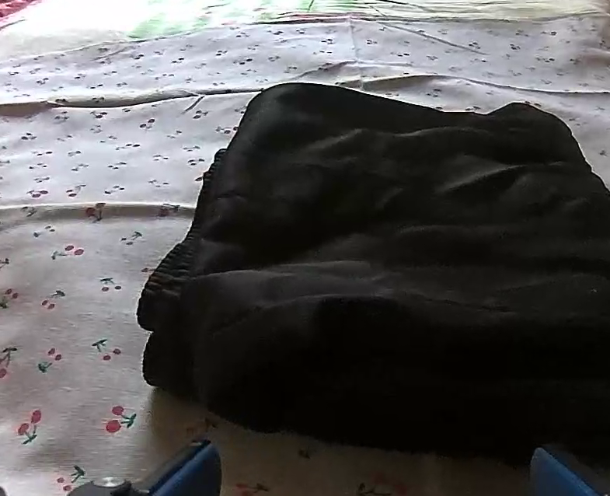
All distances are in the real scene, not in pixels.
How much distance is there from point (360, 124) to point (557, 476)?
24.0cm

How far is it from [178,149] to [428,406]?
0.31 metres

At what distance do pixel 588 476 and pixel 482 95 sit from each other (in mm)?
379

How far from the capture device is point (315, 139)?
30.4cm

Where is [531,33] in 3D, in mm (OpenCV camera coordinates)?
(251, -254, 599)

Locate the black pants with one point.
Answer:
[409,273]

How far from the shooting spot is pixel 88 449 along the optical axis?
8.29 inches

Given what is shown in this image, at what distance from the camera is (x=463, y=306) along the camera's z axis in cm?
17.4

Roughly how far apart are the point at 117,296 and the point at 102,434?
0.265 ft

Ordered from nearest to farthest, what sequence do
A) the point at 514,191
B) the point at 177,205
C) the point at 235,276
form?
the point at 235,276 < the point at 514,191 < the point at 177,205

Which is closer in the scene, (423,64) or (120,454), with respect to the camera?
(120,454)

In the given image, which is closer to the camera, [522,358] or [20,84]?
[522,358]

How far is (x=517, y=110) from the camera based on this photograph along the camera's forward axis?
0.36 m

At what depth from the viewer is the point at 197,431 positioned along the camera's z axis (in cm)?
21.4

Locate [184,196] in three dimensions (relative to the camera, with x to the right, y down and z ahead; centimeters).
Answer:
(-7.4, -3.3, 35.3)

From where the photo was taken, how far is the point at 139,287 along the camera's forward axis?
28.6 centimetres

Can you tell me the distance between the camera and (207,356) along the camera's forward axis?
18.0 centimetres

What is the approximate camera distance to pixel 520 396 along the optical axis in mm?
166
